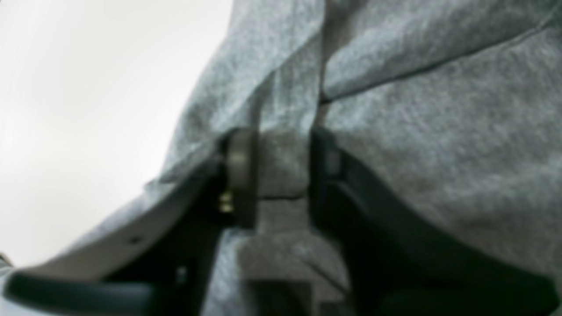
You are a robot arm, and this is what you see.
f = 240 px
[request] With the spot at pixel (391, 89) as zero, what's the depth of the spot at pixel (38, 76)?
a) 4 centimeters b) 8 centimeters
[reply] b
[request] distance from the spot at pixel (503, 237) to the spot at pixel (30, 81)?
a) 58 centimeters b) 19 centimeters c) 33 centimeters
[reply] c
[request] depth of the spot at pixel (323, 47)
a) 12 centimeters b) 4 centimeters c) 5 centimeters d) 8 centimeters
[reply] a
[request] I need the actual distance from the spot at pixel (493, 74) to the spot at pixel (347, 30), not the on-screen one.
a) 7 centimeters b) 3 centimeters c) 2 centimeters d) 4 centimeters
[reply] a
